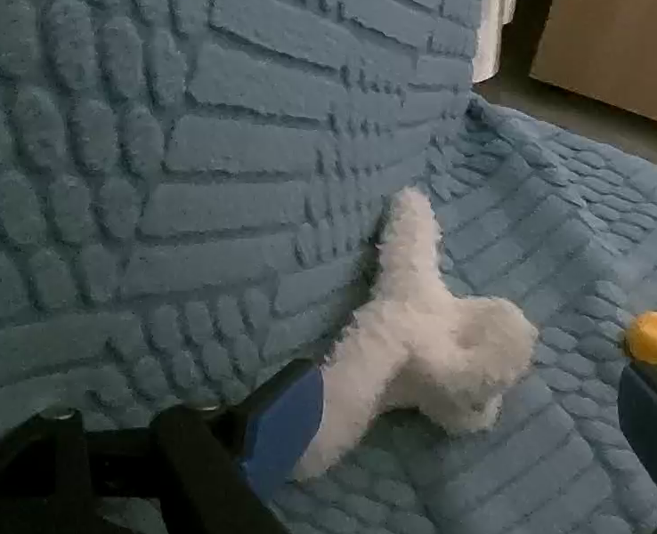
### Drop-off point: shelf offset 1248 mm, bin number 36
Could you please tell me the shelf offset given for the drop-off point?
1248 mm

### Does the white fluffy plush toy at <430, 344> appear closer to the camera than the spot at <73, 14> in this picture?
Nope.

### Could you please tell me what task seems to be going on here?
A gripper seems to be reaching to pick up a fluffy white object.

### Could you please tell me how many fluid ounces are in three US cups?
There are 24 US fluid ounces in three US cups.

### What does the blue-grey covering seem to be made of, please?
It seems to be made of soft, textured fabric.

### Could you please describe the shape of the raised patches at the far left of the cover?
Rounded ovals, like pebbles

